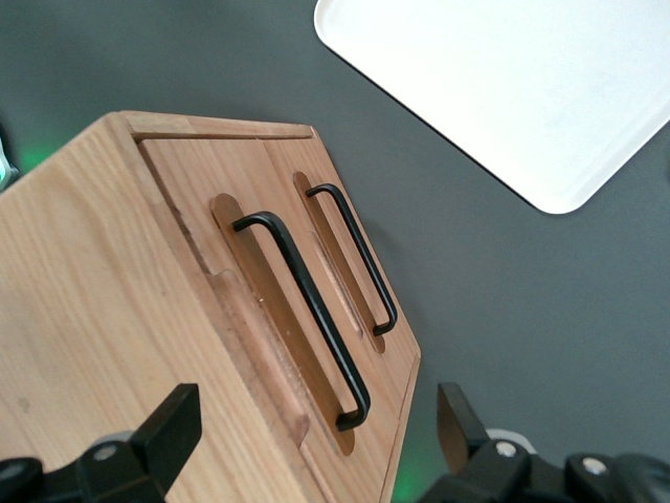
point-to-point distance pixel (385, 372)–the thin dark bar handle at (315, 302):
191 mm
camera range to pixel (385, 372):
423 mm
pixel (172, 406) distance to camera:
125 mm
closer one (the thin dark bar handle at (315, 302), pixel (486, 318)):
the thin dark bar handle at (315, 302)
depth order pixel (337, 464) vs pixel (650, 302) - farther:
pixel (650, 302)
range pixel (650, 302) to pixel (172, 406):
524 mm
pixel (217, 205) z distance from camera:
263 mm
pixel (306, 154) camera distance:
450 mm
